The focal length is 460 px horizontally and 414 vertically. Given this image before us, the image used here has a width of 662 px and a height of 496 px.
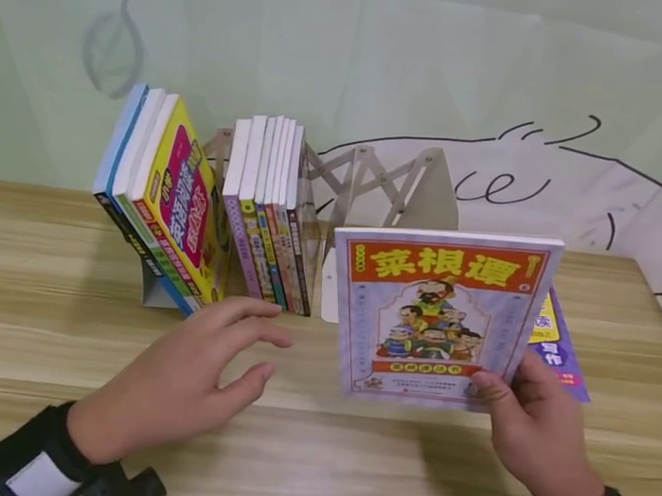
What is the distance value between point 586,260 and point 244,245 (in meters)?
0.525

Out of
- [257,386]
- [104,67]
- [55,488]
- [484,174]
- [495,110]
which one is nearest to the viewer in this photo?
[55,488]

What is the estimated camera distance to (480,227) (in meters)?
0.709

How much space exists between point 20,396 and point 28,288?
0.147 meters

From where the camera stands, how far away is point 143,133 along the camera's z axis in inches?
15.64

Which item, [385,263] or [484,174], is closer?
[385,263]

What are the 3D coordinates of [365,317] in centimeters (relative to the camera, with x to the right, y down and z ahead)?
(2.8, 6.3, 38.5)

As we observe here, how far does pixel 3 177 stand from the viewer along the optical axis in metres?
0.574

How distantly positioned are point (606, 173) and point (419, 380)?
15.85 inches

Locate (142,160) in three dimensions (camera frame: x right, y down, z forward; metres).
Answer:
(-0.159, -0.083, 0.377)

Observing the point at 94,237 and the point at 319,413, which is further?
the point at 94,237

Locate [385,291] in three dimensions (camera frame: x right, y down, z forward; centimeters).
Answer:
(4.1, 3.7, 36.6)

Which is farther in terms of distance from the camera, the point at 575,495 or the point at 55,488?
the point at 575,495

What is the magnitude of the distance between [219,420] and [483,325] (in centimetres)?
21.6

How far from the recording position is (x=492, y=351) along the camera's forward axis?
0.400 metres

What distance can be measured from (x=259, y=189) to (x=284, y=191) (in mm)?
23

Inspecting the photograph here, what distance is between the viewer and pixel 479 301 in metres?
0.362

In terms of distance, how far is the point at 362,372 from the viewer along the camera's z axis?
42.7 cm

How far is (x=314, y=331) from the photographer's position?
57.0 cm

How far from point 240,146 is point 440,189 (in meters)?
0.235

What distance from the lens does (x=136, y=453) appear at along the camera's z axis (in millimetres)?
424

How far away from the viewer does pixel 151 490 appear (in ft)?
1.070

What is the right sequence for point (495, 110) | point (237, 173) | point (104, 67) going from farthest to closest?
point (495, 110)
point (104, 67)
point (237, 173)
